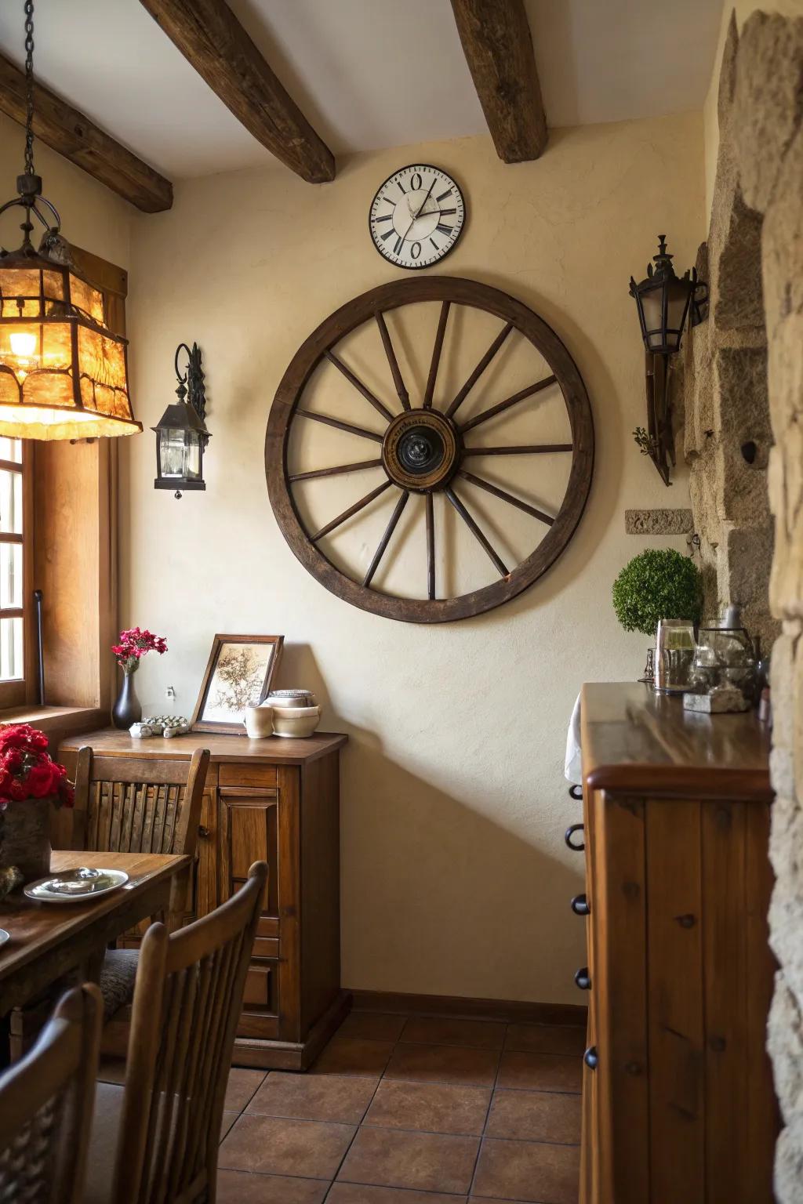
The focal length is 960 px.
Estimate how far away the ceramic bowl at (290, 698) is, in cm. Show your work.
Opposite edges: (263, 703), (316, 703)
Actual size ≈ 17.8 cm
Size in the image = 316 - 263 = 53 px
Depth = focal length * actual size / size in the image = 960 * 17.8 / 53 = 322.4 cm
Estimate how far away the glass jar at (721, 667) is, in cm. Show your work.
Opposite edges: (744, 628), (744, 696)
Actual size ≈ 14.5 cm
Size in the image = 696 - 628 = 68 px
Depth = focal length * actual size / size in the image = 960 * 14.5 / 68 = 204.7 cm
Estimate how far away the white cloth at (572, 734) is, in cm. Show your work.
Opposite edges: (578, 693), (578, 786)
Actual size ≈ 26.4 cm
Size in the image = 786 - 693 = 93 px
Depth = focal length * actual size / size in the image = 960 * 26.4 / 93 = 272.5 cm
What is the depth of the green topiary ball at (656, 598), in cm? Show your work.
Opposite edges: (611, 592), (702, 592)
Actual size ≈ 26.7 cm
Size in the image = 702 - 611 = 91 px
Depth = focal length * actual size / size in the image = 960 * 26.7 / 91 = 281.7 cm
